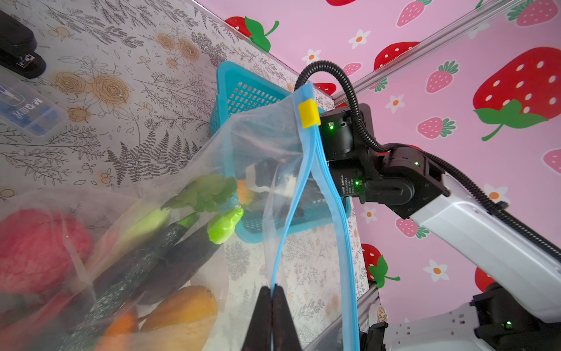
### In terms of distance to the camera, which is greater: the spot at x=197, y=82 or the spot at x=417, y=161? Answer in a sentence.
The more distant is the spot at x=197, y=82.

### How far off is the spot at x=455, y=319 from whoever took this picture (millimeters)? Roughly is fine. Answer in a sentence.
It's roughly 326 millimetres from the lens.

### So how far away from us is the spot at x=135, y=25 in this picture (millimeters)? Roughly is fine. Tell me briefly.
Roughly 325 millimetres.

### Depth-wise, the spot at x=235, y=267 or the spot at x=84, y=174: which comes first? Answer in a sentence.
The spot at x=84, y=174 is in front.

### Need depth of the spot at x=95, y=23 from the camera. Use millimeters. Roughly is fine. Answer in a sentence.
It's roughly 286 millimetres from the lens.

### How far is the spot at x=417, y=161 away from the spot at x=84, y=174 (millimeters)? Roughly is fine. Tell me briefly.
About 425 millimetres apart.

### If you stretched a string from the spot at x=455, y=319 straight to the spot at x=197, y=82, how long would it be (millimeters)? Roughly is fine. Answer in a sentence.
My estimate is 606 millimetres.

